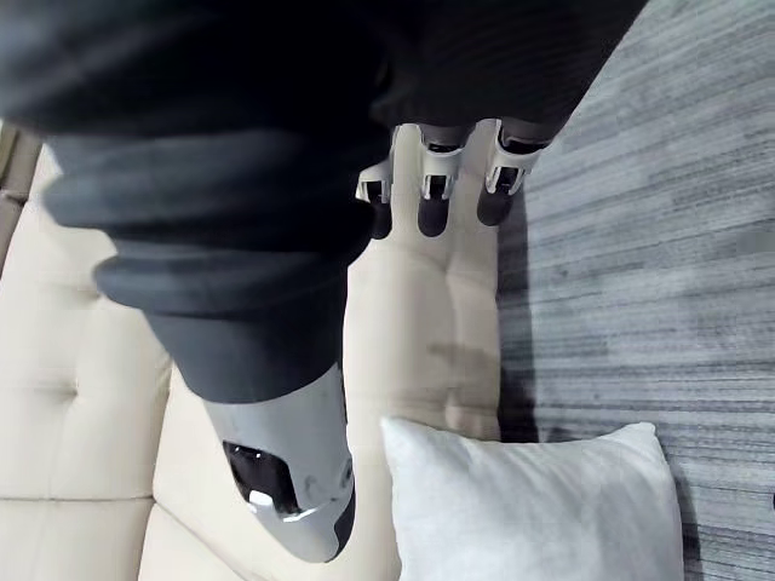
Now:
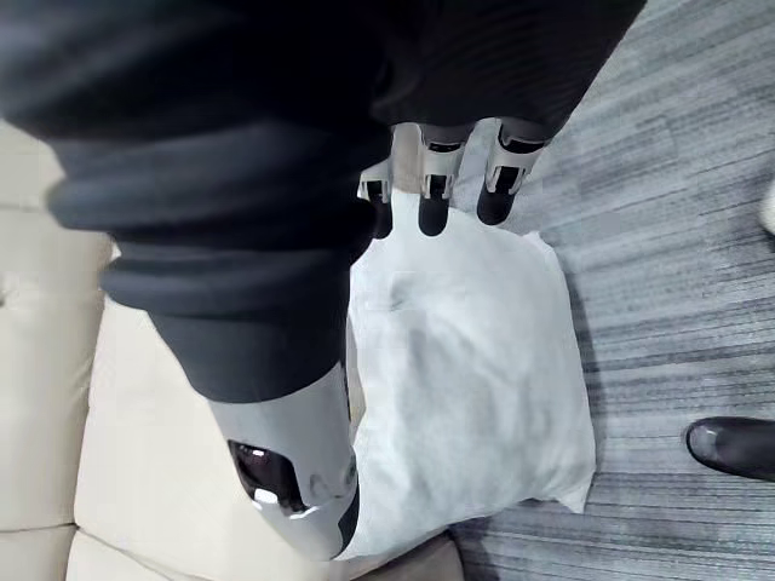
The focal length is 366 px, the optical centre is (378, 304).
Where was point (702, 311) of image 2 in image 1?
out of view
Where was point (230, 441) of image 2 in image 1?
on the gripper
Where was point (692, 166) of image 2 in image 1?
out of view
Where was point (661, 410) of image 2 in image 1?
[748, 462]
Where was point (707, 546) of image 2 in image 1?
out of view
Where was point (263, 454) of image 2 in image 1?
on the gripper
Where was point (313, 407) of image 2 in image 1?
on the gripper
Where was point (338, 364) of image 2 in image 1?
on the gripper
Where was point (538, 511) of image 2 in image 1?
hidden
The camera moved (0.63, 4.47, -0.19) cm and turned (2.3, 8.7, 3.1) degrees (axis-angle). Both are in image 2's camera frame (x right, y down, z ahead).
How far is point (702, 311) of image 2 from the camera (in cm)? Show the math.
Match in image 1: out of view, so can't triangulate
Depth: about 49.1 cm
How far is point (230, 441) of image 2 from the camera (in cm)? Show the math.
Match in image 1: it moves with the camera, so can't triangulate
Depth: about 6.6 cm
